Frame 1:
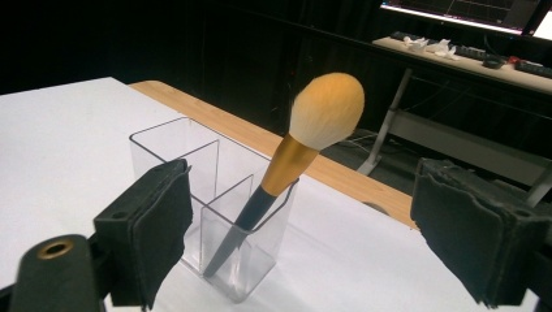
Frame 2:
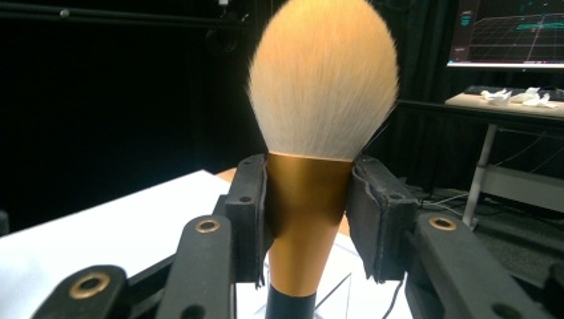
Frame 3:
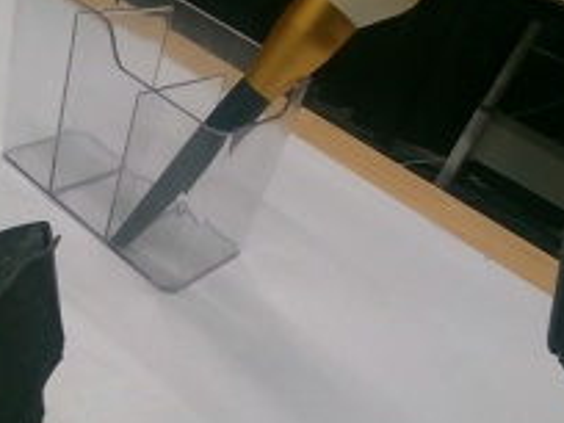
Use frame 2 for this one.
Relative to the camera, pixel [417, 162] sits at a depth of 80.0 inches.
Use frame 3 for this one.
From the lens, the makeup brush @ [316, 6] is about 9.4 inches away.
